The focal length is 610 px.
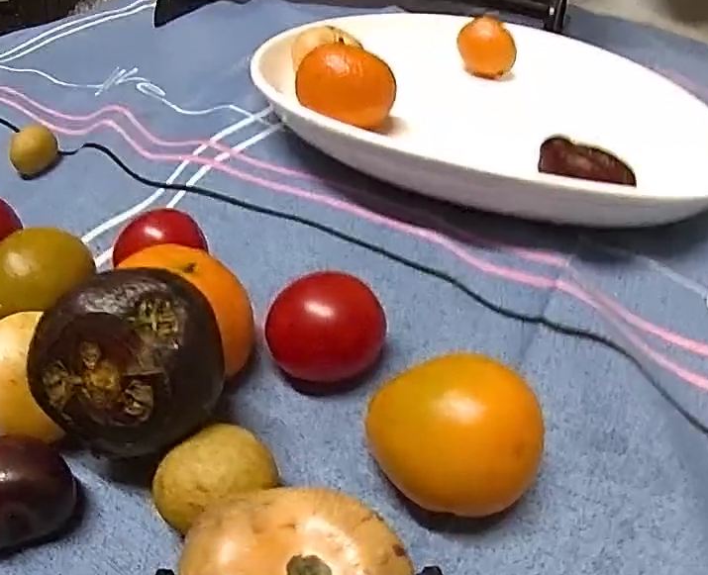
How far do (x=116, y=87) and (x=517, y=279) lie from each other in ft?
0.924

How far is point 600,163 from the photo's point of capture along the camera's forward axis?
0.229 metres

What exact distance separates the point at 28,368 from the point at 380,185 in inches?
6.75

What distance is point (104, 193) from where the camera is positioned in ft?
0.832

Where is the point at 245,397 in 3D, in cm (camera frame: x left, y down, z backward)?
(3.1, 3.1, -16.8)

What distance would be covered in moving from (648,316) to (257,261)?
0.140 m

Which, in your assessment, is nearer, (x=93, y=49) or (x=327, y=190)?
(x=327, y=190)

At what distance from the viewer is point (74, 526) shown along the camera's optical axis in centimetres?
13.2

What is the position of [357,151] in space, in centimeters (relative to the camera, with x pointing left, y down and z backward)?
(-0.2, -5.2, -22.7)

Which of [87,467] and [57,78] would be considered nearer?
[87,467]

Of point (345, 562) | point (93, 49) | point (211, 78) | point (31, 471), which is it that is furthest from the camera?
point (93, 49)

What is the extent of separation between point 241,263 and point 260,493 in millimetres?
115

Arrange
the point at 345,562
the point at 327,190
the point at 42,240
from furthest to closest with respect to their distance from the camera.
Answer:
the point at 327,190
the point at 42,240
the point at 345,562

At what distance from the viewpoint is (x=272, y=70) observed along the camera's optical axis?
0.974 ft

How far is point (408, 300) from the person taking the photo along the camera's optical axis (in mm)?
199

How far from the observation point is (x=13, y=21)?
1.377 meters

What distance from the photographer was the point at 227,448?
0.128m

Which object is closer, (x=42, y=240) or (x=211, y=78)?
(x=42, y=240)

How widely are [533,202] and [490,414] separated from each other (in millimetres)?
109

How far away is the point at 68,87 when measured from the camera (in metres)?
0.374

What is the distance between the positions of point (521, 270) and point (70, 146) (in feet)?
0.766

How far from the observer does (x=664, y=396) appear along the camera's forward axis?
0.550 ft

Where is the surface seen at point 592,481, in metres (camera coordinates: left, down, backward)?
(-0.063, 0.047, -0.143)
